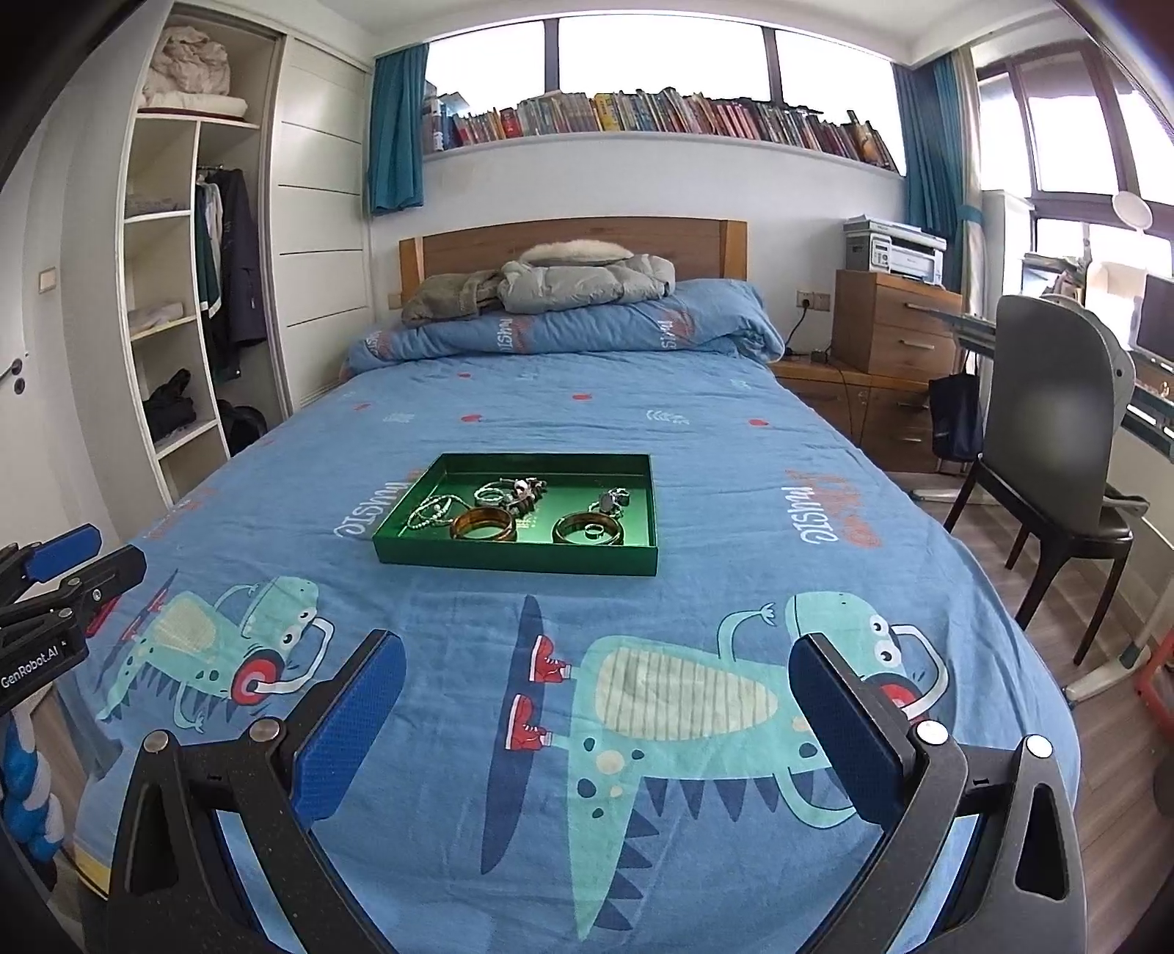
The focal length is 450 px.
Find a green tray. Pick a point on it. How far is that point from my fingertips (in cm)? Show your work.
Where the fingertips would meet: pixel (601, 625), depth ≈ 12.9 cm
Green tray: pixel (577, 478), depth ≈ 62.2 cm
Ahead = object depth - fingertip depth = 62.2 - 12.9 = 49.3 cm
Right of the fingertips ≈ -3.0 cm
Down from the fingertips ≈ -6.7 cm
Distance = √(ahead² + right² + down²) = √(49.3² + (-3.0)² + (-6.7)²) = 49.8 cm
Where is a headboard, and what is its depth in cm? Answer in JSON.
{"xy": [703, 246], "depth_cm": 168.4}
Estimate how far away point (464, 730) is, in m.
0.289
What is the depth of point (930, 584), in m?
0.390
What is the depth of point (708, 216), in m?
1.666
